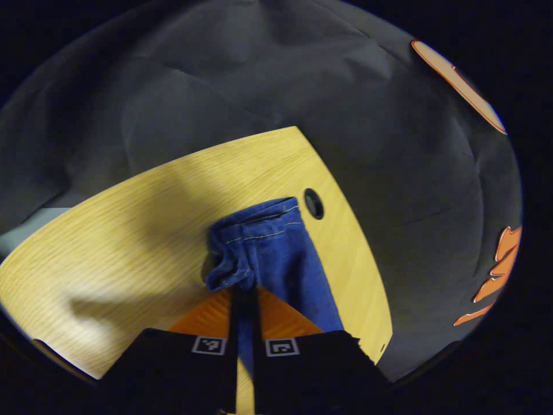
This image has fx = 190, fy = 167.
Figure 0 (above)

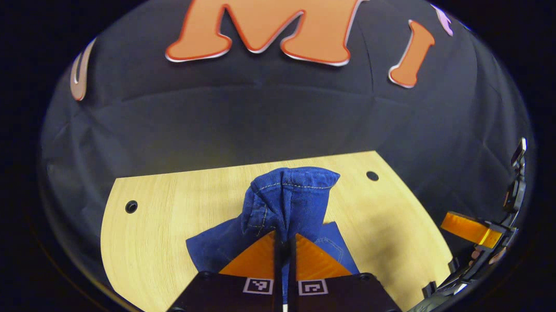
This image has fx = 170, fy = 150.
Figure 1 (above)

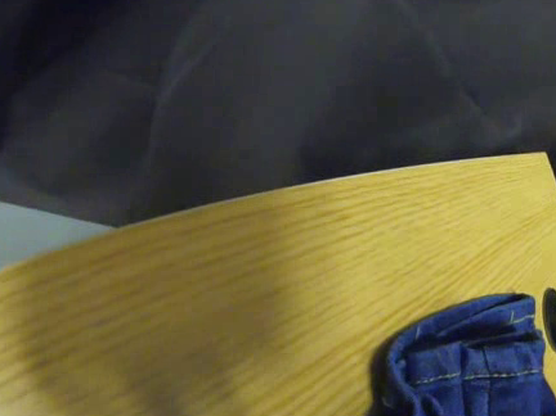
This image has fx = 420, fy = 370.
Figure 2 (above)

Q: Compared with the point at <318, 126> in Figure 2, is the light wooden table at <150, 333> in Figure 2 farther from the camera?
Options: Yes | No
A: No
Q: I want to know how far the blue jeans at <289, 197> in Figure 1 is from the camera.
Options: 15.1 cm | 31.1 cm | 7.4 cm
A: 15.1 cm
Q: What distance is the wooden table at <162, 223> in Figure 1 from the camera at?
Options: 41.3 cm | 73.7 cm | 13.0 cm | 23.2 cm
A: 41.3 cm
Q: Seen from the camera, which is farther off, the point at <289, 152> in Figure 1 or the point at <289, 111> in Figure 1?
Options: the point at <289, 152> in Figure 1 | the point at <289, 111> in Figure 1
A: the point at <289, 152> in Figure 1
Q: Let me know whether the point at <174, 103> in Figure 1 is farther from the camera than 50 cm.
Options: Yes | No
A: No
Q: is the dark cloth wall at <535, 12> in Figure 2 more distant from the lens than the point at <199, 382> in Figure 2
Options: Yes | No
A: Yes
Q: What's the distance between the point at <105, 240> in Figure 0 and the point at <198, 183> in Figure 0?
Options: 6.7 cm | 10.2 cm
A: 10.2 cm
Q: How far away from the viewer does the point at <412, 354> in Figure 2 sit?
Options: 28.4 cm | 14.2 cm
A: 14.2 cm
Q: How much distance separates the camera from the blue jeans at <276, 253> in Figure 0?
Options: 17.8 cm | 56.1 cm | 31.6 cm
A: 17.8 cm
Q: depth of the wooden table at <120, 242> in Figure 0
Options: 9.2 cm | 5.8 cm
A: 9.2 cm
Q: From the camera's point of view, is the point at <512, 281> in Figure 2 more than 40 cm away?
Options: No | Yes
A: No
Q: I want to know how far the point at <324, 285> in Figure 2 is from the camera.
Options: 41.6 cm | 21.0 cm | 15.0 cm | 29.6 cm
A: 15.0 cm
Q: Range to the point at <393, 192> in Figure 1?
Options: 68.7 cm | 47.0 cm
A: 47.0 cm
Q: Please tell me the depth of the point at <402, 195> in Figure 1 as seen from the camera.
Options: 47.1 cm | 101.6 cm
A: 47.1 cm
